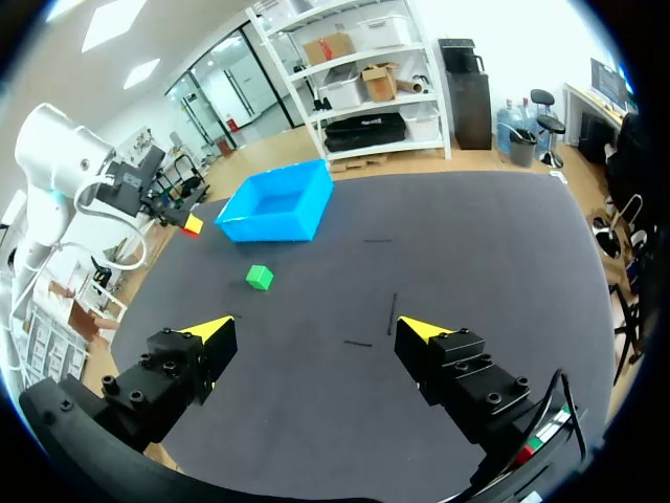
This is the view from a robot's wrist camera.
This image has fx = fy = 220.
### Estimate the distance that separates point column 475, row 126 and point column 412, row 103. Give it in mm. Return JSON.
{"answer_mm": 582}

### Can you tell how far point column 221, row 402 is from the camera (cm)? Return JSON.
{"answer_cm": 24.8}

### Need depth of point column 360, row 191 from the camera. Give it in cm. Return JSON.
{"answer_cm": 44.6}

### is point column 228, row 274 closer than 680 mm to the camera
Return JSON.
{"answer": true}

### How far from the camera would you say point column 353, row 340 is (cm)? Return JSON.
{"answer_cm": 25.8}

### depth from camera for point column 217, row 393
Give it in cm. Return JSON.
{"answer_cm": 26.1}

